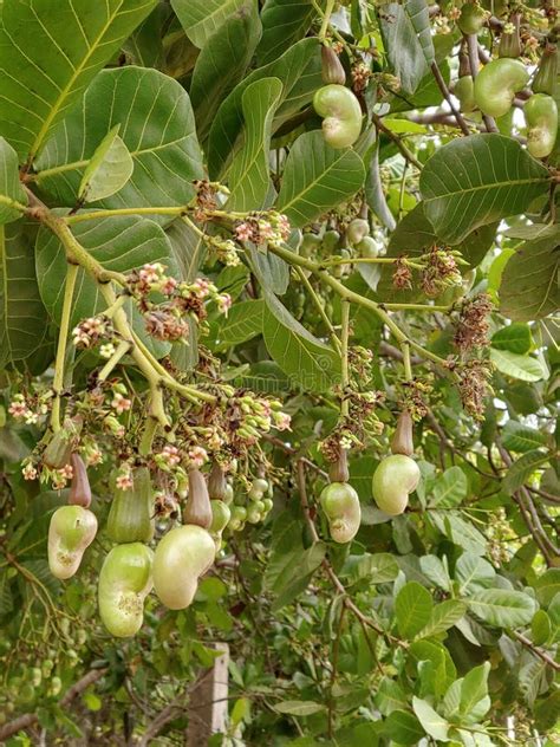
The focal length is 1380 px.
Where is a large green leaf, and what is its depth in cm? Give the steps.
Location: (138, 131)
Edge pixels: (37, 163), (194, 124)
Size in the image = sqrt((194 - 37)^2 + (163 - 124)^2) = 162 px
True size: about 8.5 cm
Distance from the camera = focal length * true size / size in the image = 1380 * 8.5 / 162 = 72.4 cm
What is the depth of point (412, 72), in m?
0.930
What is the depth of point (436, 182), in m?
0.875
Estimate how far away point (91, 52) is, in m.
0.663
